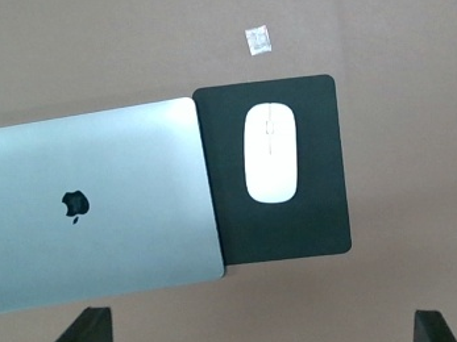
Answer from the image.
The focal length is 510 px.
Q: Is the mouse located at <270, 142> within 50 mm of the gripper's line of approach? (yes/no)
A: yes
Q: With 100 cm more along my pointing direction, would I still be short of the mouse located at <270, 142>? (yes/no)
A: no
